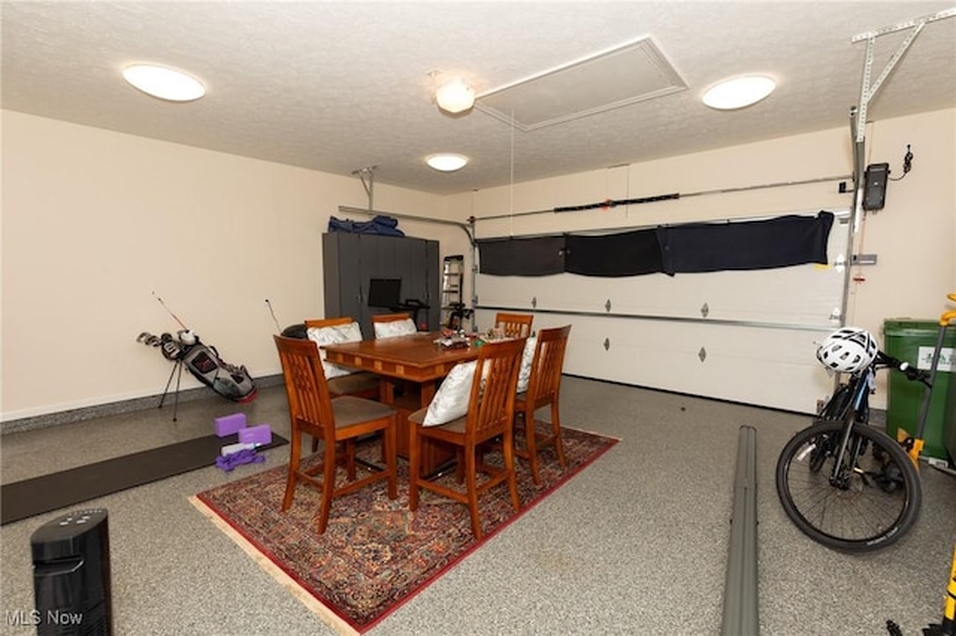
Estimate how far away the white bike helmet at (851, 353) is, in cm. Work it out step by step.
Edge pixels: (816, 351), (879, 351)
Real size ≈ 34.3 cm
Apparent size = 879 − 816 = 63 px
Focal length ≈ 430 px
Distance = focal length × real size ÷ apparent size = 430 × 34.3 ÷ 63 = 234.1 cm
